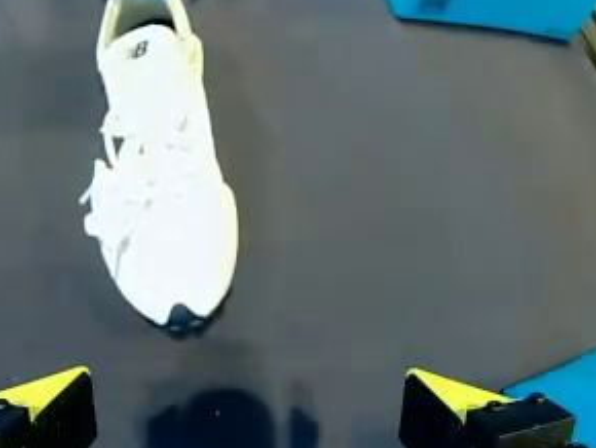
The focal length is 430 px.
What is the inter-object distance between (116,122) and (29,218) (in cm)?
13.4

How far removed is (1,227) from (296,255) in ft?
0.850

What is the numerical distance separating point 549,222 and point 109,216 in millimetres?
413

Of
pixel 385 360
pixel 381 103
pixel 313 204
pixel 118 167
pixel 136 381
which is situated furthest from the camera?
pixel 381 103

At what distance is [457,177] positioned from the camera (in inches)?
15.70

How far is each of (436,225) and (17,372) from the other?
0.379 m

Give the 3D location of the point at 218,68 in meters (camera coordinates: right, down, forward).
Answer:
(-0.075, -0.151, 0.398)

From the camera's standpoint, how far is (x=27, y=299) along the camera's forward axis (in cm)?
29.9

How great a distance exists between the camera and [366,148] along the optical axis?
0.392m

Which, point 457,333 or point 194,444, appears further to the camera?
point 457,333

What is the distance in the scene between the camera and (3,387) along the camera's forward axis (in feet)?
0.893

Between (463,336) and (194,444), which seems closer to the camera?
(194,444)

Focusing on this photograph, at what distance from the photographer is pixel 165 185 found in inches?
10.77

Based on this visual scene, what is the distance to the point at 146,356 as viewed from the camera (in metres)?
0.304

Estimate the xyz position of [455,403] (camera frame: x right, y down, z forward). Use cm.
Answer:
(3.8, 4.3, 9.3)

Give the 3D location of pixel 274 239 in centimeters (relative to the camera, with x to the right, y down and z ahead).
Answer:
(-1.9, 1.2, 35.0)

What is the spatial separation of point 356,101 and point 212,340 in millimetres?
257

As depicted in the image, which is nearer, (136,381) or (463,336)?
(136,381)

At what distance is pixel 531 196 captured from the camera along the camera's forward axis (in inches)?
16.09

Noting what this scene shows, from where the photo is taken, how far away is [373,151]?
393 millimetres

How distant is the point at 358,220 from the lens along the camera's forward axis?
36.8 cm

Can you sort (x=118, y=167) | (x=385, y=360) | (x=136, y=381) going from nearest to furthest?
(x=118, y=167)
(x=136, y=381)
(x=385, y=360)

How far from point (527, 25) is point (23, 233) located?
63.0cm
